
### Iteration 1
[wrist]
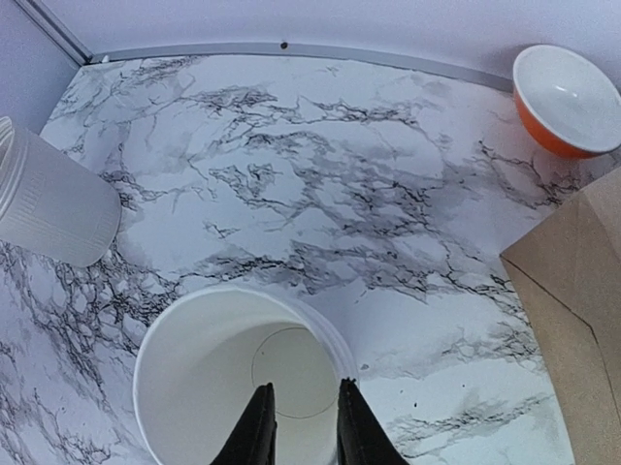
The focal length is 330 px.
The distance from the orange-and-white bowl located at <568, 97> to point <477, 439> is 12.2 inches.

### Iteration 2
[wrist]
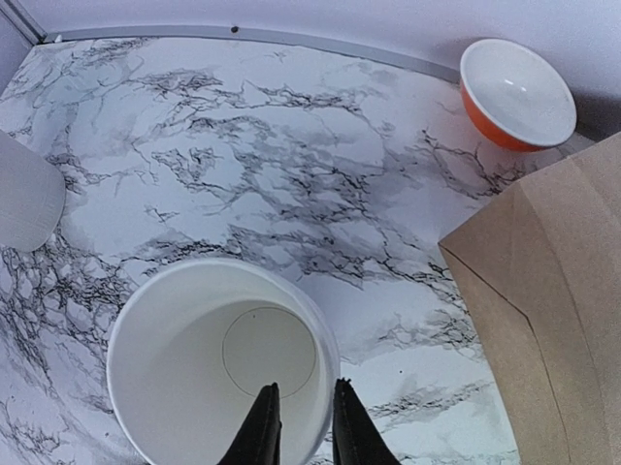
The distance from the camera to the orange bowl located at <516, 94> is 10.2 inches.

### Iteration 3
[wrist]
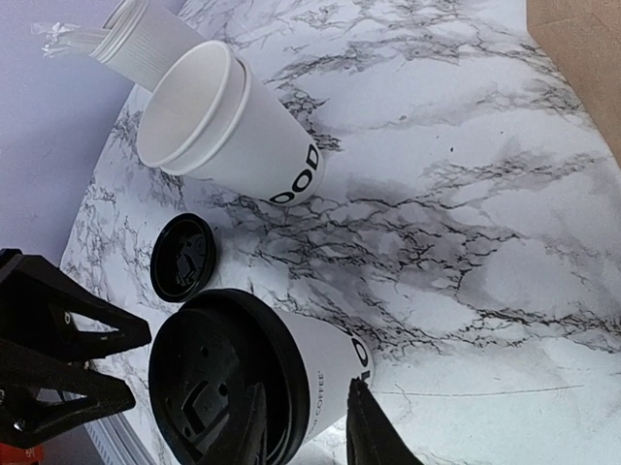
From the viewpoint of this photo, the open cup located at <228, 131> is 6.8 inches away.
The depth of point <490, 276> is 7.1 inches.
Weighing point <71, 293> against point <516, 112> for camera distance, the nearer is point <71, 293>.

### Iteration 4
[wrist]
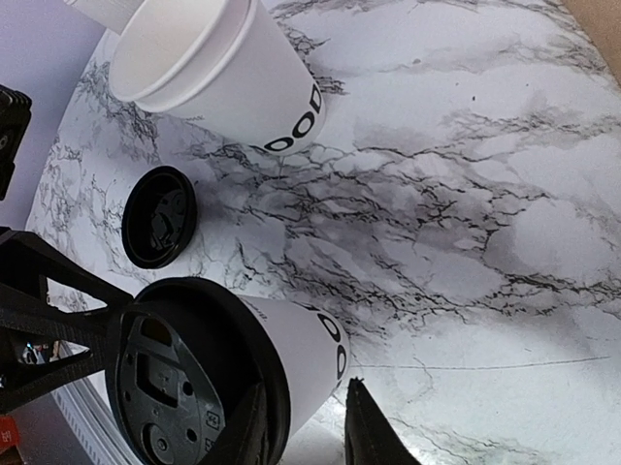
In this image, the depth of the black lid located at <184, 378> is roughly 3.7 inches.

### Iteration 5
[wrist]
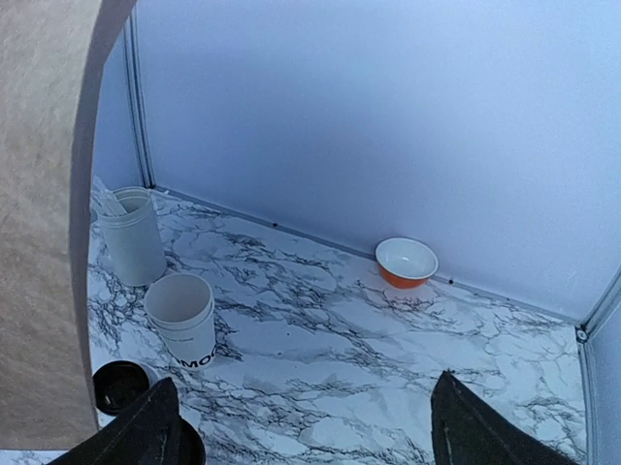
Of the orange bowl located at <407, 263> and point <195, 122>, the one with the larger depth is point <195, 122>.

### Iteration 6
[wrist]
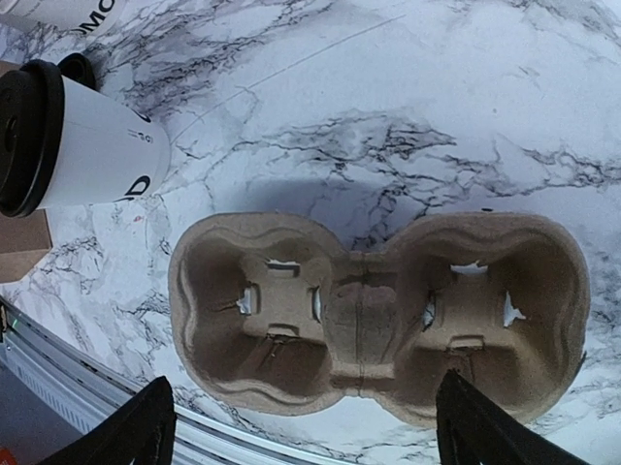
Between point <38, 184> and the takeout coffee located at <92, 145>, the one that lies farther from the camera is the takeout coffee located at <92, 145>.
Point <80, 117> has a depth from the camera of 5.5 inches.
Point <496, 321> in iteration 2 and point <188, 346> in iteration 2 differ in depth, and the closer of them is point <188, 346> in iteration 2.
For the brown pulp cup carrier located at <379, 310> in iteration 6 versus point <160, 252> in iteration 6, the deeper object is point <160, 252> in iteration 6.
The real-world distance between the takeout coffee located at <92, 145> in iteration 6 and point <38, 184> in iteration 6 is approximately 1.5 inches.
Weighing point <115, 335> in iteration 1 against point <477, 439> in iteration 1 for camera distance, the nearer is point <477, 439> in iteration 1.
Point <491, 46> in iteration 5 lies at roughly 16.0 inches from the camera.
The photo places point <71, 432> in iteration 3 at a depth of 17.1 inches.
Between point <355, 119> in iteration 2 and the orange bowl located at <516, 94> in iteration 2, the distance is 6.5 inches.
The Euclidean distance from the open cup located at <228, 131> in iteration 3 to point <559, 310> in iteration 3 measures 8.4 inches.
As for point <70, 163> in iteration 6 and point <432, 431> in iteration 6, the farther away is point <432, 431> in iteration 6.
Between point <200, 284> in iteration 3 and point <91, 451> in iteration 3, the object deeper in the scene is point <91, 451> in iteration 3.
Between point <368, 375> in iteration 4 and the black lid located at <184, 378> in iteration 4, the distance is 5.0 inches.
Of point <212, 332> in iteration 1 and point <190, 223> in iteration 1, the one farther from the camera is point <190, 223> in iteration 1.
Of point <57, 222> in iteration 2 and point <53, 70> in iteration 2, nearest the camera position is point <57, 222> in iteration 2.
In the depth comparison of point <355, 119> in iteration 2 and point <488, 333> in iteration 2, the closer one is point <488, 333> in iteration 2.
